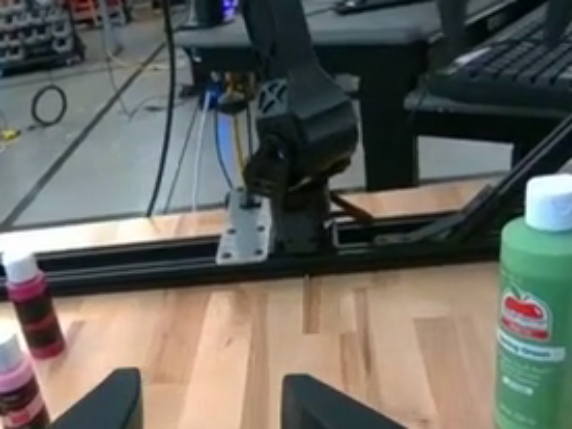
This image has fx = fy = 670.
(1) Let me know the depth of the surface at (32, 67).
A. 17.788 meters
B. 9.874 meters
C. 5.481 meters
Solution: C
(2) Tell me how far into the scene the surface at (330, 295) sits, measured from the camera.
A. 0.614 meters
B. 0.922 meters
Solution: A
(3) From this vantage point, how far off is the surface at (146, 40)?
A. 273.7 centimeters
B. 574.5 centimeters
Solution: B
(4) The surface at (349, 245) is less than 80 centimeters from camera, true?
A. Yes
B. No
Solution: A
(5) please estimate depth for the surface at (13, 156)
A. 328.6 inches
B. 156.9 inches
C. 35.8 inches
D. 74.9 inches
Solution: B
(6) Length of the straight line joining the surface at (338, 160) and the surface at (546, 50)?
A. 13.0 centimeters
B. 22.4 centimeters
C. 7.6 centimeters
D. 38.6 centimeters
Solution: D
